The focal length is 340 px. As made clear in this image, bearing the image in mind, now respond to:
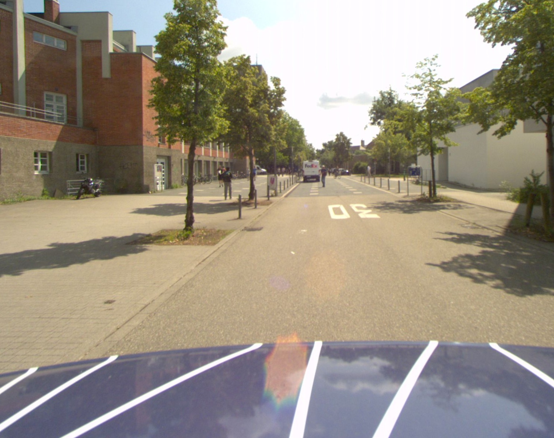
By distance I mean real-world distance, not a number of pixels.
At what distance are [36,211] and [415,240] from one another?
14.5m

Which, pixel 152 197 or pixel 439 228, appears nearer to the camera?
pixel 439 228

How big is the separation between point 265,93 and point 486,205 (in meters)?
10.8

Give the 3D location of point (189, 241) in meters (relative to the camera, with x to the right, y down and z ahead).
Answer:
(-1.94, 0.47, 8.30)

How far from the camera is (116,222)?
1203cm

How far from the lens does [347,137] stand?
7043 centimetres

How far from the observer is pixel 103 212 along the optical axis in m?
14.5

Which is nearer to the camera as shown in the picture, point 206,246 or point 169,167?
point 206,246

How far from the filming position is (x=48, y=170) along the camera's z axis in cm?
1950

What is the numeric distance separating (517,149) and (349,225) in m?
16.2

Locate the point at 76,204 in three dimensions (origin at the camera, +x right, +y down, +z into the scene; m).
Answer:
(-9.03, -0.77, 17.08)

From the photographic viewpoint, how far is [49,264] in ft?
22.8

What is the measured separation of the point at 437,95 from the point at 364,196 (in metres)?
7.54

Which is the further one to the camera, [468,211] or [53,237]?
[468,211]

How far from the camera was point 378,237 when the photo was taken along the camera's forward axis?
8102 mm

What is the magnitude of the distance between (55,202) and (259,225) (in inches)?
504

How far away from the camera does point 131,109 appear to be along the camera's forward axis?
2233 cm

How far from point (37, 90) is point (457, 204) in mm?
23555

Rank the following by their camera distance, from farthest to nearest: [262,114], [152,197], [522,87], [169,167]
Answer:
[169,167] → [152,197] → [262,114] → [522,87]

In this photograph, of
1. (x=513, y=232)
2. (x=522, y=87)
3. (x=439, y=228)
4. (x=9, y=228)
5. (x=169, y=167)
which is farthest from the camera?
(x=169, y=167)

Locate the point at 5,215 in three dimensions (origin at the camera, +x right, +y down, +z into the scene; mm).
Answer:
(-9632, -237, 13808)

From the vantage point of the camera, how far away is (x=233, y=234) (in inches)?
368

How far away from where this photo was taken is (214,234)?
30.8 ft
